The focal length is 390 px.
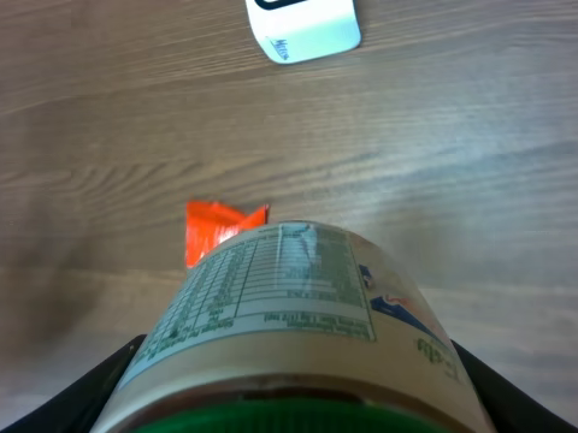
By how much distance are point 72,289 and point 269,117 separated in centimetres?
31.4

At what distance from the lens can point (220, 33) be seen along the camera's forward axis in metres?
0.414

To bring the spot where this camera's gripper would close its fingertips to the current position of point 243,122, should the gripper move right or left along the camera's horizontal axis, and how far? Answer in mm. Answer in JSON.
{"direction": "left", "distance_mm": 48}

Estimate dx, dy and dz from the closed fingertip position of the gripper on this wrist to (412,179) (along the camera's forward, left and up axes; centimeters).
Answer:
(25.1, -10.8, 6.7)

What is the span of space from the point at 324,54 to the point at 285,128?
78 millimetres

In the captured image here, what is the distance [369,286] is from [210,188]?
356mm

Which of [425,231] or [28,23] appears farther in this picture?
[28,23]

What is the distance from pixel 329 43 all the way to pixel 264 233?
0.986 feet

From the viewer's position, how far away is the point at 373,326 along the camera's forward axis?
6.4 centimetres

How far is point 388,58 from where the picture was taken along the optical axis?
35.5 cm

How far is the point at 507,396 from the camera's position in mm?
63

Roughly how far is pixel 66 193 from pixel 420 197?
41.1 centimetres

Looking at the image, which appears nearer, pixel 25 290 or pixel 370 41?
pixel 370 41

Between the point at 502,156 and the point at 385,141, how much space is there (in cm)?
9.8

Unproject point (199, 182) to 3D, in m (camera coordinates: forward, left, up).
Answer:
(0.419, 0.095, 0.037)

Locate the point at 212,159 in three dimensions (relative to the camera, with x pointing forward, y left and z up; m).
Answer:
(0.414, 0.080, 0.060)

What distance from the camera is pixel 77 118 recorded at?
0.477 m

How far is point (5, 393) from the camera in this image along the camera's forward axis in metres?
0.507

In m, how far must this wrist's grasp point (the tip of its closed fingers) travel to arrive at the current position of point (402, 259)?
0.271

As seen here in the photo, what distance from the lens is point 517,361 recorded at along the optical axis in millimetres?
315

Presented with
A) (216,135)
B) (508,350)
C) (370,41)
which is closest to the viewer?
(508,350)

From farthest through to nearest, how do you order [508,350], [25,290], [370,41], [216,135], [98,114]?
[25,290], [98,114], [216,135], [370,41], [508,350]

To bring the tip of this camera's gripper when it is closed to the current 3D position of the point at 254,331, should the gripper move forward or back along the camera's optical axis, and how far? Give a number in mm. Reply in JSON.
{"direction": "back", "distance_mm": 33}

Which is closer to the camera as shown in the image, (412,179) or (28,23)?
(412,179)

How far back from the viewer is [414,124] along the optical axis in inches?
13.62

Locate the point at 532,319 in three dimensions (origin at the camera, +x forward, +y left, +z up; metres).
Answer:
(0.312, -0.199, -0.084)

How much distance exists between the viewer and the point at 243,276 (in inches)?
3.13
